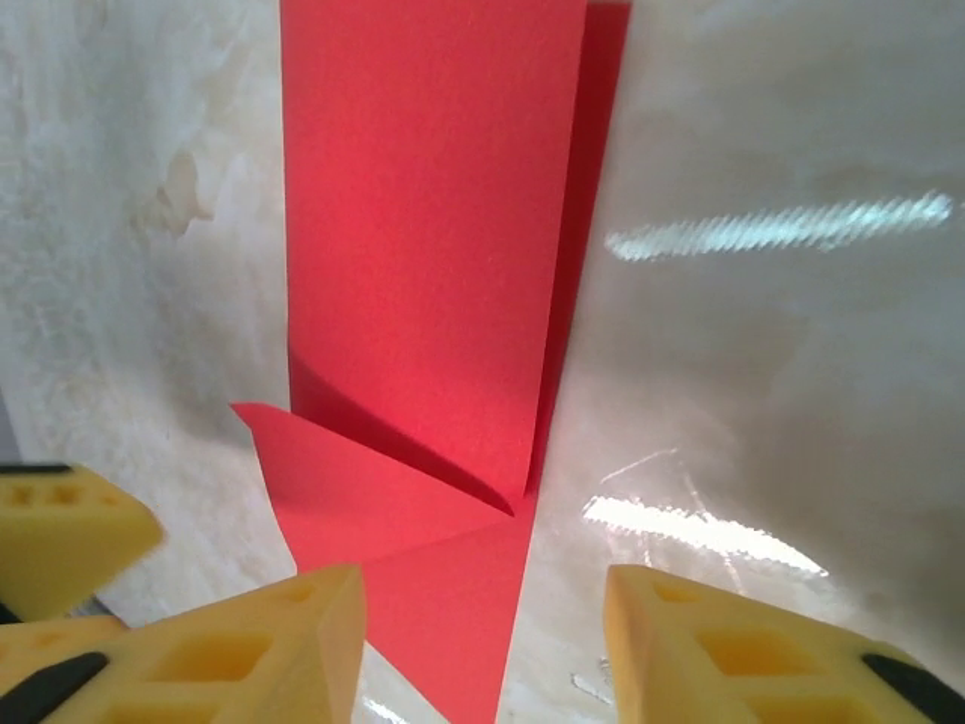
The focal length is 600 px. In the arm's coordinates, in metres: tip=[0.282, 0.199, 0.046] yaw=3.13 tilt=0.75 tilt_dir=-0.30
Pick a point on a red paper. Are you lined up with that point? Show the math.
Red paper: at (430, 124)
Going straight down, the gripper lands at: (608, 507)
Offset right in the image ~ -0.044 m
Offset up in the image ~ 0.076 m
Image right, in the arm's axes = (cos(yaw), sin(yaw)) = (cos(3.13), sin(3.13)) = (-1.000, 0.012)
Image up, in the arm's axes = (-sin(yaw), cos(yaw)) = (-0.012, -1.000)
Move = offset right * image right + offset up * image up = -0.044 * (-1.000, 0.012) + 0.076 * (-0.012, -1.000) = (0.043, -0.077) m
New position = tip + move = (0.282, 0.199) + (0.043, -0.077) = (0.325, 0.122) m
Length of the move = sqrt(0.043**2 + (-0.077)**2) = 0.088 m
Lined up (within 0.02 m)? 0.088 >= 0.02, so no
